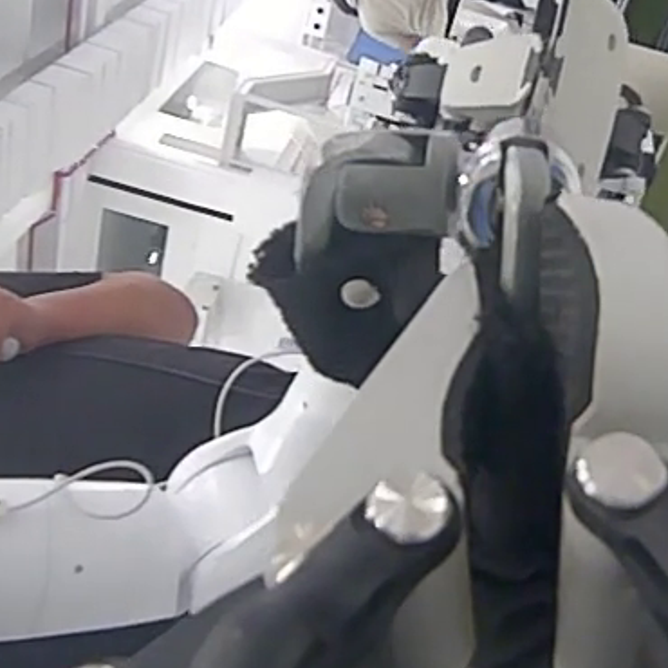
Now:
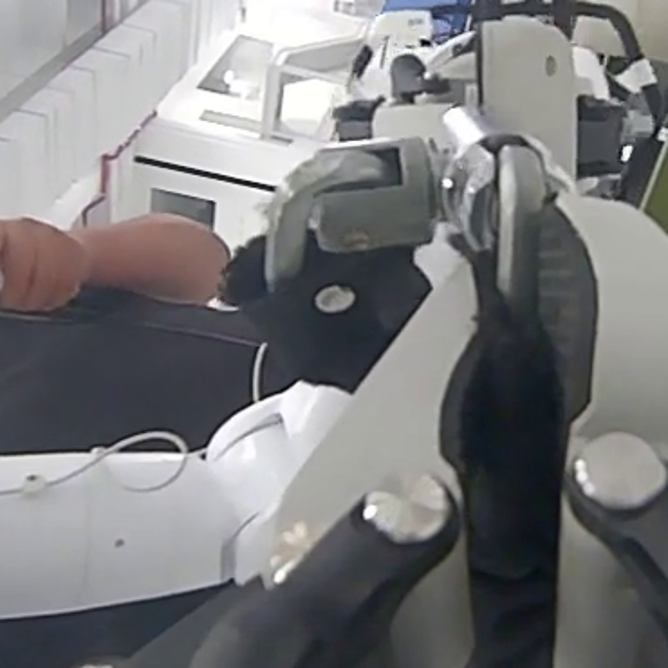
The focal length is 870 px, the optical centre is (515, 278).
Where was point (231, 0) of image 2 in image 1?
[200, 26]
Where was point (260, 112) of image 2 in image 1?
[221, 140]
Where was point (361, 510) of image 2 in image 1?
on the gripper
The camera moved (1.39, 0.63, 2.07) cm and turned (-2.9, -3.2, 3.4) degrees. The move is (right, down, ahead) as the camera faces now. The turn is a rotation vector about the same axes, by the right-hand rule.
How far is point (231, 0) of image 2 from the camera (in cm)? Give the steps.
Match in image 1: (200, 26)
Lens distortion: small
Without the rotation = (200, 26) rotated by (2.9, 3.2, -3.4) degrees = (234, 1)
Parallax in x = 234 - 231 = 3 px, too small to triangulate
Depth by eye: about 700.5 cm
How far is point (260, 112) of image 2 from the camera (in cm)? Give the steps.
Match in image 1: (221, 140)
Lens distortion: small
Without the rotation = (221, 140) rotated by (2.9, 3.2, -3.4) degrees = (263, 113)
Parallax in x = 263 - 260 = 3 px, too small to triangulate
Depth by eye: about 674.7 cm
